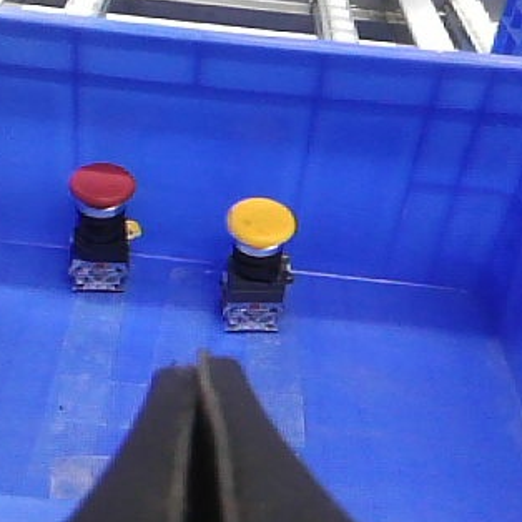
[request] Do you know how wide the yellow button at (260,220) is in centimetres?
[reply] 3.7
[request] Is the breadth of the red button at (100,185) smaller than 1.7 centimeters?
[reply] no
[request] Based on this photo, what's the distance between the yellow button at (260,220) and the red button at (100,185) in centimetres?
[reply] 9.2
